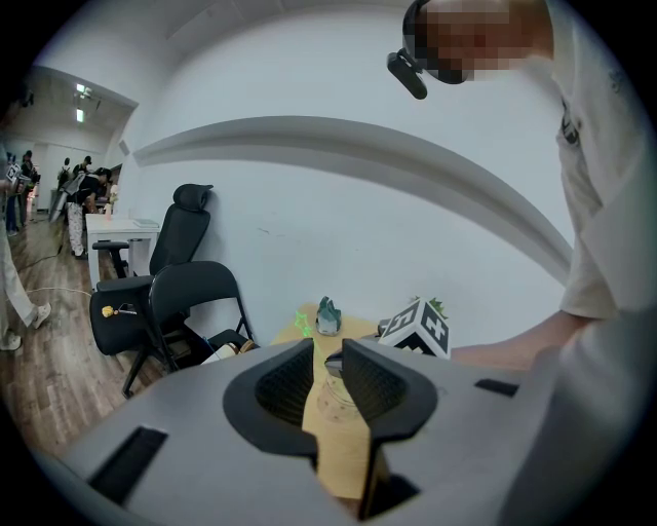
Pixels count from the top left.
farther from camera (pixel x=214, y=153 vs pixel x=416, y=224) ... pixel x=214, y=153
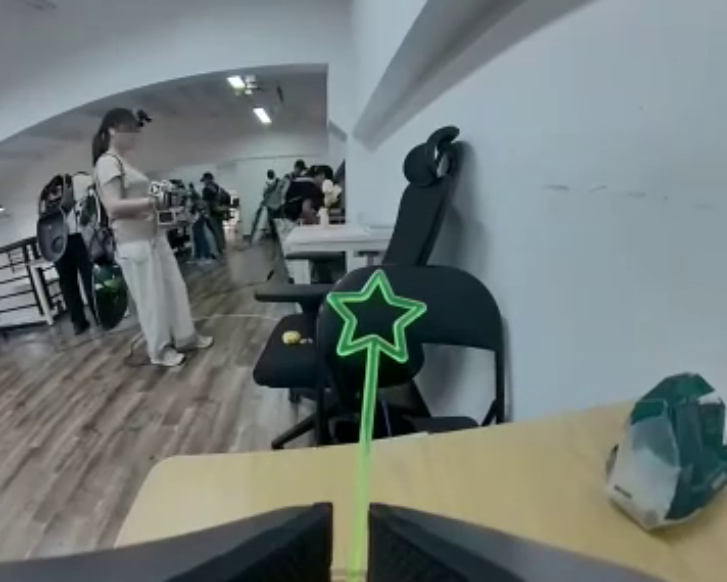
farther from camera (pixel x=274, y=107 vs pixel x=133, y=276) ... pixel x=274, y=107
